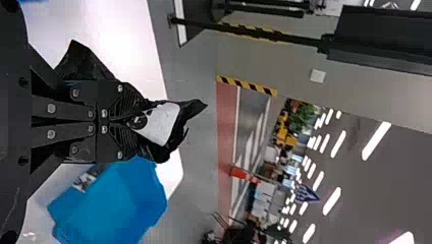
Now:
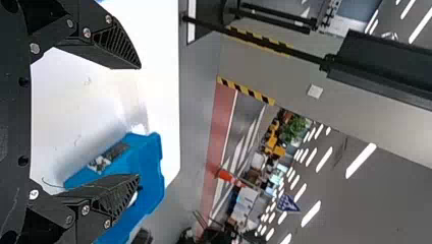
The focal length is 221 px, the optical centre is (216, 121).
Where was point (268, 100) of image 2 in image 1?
[270, 91]
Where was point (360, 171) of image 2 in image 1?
[377, 151]
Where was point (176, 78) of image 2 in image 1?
[161, 81]
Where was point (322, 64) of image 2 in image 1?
[320, 46]
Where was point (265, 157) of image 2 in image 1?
[278, 149]
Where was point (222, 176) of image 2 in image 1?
[236, 174]
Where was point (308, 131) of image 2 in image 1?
[318, 118]
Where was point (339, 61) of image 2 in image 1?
[337, 40]
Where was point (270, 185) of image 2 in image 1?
[287, 177]
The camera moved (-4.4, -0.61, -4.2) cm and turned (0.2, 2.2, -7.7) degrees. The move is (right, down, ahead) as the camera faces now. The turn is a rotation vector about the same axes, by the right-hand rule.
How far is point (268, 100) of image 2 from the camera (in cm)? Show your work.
In image 1: (270, 91)
Lens distortion: small
Corrected for the turn = (270, 91) rotated by (-0.2, -2.2, 7.7) degrees = (265, 99)
Shift in x = 265 - 268 = -3 px, too small to triangulate
Depth: about 267.1 cm
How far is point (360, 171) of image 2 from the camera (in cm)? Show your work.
In image 1: (377, 151)
Lens distortion: small
Corrected for the turn = (377, 151) rotated by (-0.2, -2.2, 7.7) degrees = (359, 171)
Shift in x = 359 - 360 = -1 px, too small to triangulate
Depth: about 434.8 cm
